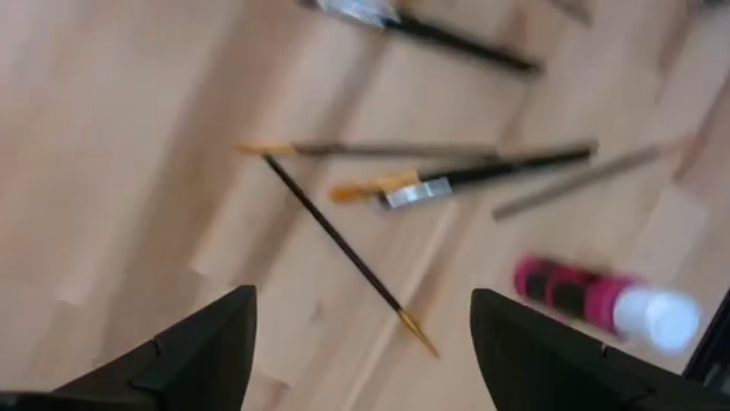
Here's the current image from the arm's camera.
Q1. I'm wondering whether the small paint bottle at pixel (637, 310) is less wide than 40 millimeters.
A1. yep

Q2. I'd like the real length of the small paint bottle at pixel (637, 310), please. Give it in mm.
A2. 102

